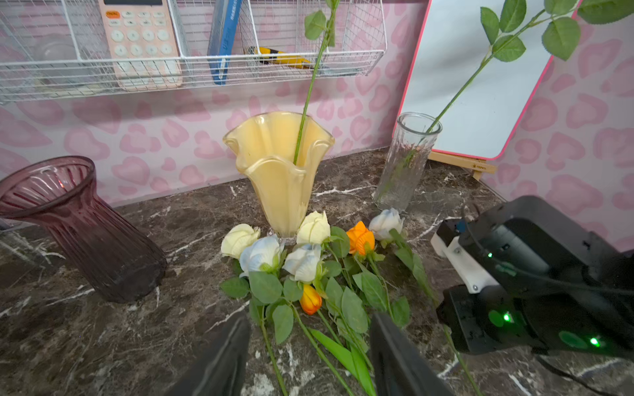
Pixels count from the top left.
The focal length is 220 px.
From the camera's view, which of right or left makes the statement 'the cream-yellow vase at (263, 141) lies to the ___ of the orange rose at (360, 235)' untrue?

right

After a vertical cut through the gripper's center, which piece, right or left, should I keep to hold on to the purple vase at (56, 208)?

left

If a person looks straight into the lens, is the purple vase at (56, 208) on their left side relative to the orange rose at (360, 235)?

no

